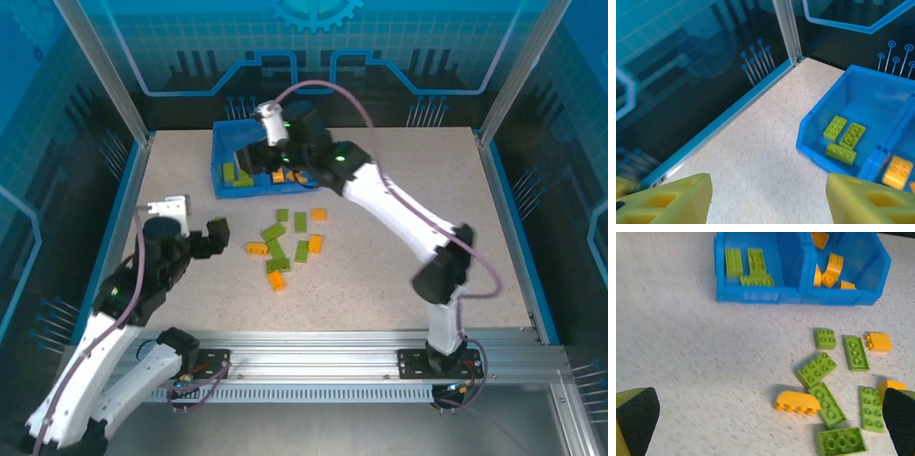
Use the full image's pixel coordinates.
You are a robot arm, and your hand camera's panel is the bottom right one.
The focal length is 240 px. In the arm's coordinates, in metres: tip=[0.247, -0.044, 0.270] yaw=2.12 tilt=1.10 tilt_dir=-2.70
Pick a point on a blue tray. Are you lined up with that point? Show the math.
Blue tray: pixel (756, 294)
Spot straight below the gripper: (733, 454)
Error right in the image ≈ 0.014 m
Error up in the image ≈ 0.233 m
Image right, in the arm's axes = (cos(yaw), sin(yaw)) = (cos(2.12), sin(2.12)) = (-0.522, 0.853)
Image up, in the arm's axes = (-sin(yaw), cos(yaw)) = (-0.853, -0.522)
Move = error right · image right + error up · image up = 0.014 · (-0.522, 0.853) + 0.233 · (-0.853, -0.522) = (-0.206, -0.110) m
New position = tip + move = (0.247, -0.044) + (-0.206, -0.110) = (0.041, -0.154) m
Length of the move = √((-0.206)² + (-0.110)²) = 0.234 m
Lined up (within 0.02 m)? 0.234 ≥ 0.02, so no
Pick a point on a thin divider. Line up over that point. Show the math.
Thin divider: pixel (792, 243)
Spot straight below the gripper: (733, 454)
Error right in the image ≈ 0.075 m
Error up in the image ≈ 0.340 m
Image right, in the arm's axes = (cos(yaw), sin(yaw)) = (cos(2.12), sin(2.12)) = (-0.522, 0.853)
Image up, in the arm's axes = (-sin(yaw), cos(yaw)) = (-0.853, -0.522)
Move = error right · image right + error up · image up = 0.075 · (-0.522, 0.853) + 0.340 · (-0.853, -0.522) = (-0.329, -0.114) m
New position = tip + move = (0.247, -0.044) + (-0.329, -0.114) = (-0.082, -0.158) m
Length of the move = √((-0.329)² + (-0.114)²) = 0.348 m
Already lined up (within 0.02 m)? 0.348 ≥ 0.02, so no
